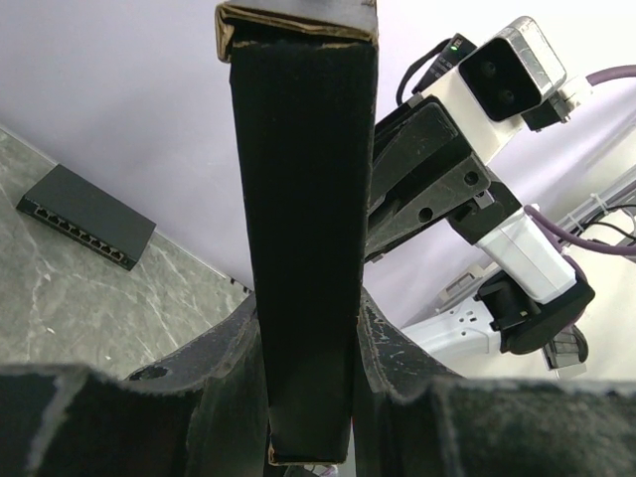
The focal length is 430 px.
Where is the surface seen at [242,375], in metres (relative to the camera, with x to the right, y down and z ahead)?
(-0.014, 0.026, 0.081)

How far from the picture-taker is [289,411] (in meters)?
0.119

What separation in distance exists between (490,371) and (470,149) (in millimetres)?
1027

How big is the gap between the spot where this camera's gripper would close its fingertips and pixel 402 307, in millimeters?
781

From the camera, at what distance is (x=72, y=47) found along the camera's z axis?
0.626m

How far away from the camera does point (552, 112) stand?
0.222 metres

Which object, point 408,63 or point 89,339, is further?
point 408,63

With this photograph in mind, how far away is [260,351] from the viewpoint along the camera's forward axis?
10.2cm

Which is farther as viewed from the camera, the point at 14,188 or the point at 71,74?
the point at 71,74

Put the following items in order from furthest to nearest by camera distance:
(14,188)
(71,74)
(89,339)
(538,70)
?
1. (71,74)
2. (14,188)
3. (89,339)
4. (538,70)

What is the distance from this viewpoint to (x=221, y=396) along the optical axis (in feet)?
0.218

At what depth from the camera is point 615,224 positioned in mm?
738

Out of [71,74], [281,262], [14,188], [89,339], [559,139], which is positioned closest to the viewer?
[281,262]

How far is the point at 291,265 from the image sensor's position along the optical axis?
0.094m

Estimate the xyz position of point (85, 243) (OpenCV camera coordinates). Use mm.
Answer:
(-315, 8, 589)

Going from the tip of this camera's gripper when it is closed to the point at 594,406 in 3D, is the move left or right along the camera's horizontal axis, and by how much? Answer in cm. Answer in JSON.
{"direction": "right", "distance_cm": 2.2}

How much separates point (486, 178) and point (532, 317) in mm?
340

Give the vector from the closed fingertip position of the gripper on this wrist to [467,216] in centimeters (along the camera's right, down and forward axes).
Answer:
(12.2, -3.6, 19.2)

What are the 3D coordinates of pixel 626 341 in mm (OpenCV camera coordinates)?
(930, 310, 1249)

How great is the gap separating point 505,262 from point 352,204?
16.15 inches

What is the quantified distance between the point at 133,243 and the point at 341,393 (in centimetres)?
58.1

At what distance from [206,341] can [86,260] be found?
0.561 meters

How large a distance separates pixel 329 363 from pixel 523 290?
0.481 m

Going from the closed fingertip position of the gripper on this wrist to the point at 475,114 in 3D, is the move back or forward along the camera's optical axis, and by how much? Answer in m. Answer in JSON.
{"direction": "forward", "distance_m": 0.099}

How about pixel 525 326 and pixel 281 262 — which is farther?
pixel 525 326

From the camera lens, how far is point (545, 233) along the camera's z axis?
1.575ft

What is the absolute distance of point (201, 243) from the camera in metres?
0.769
